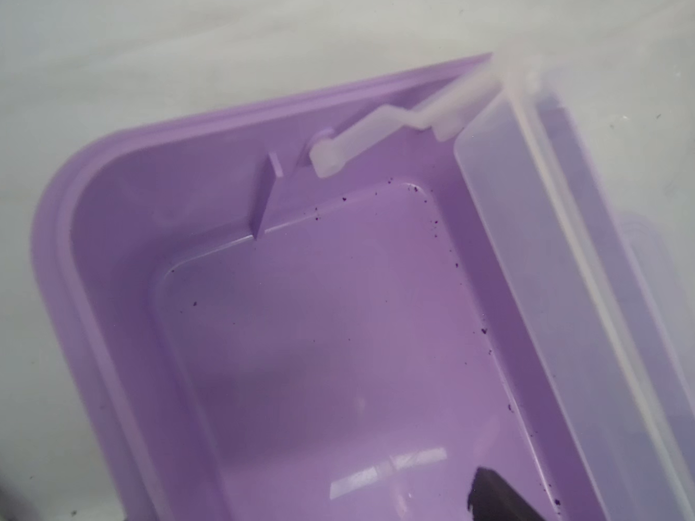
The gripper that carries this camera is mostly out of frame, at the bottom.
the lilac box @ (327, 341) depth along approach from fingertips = 62 mm
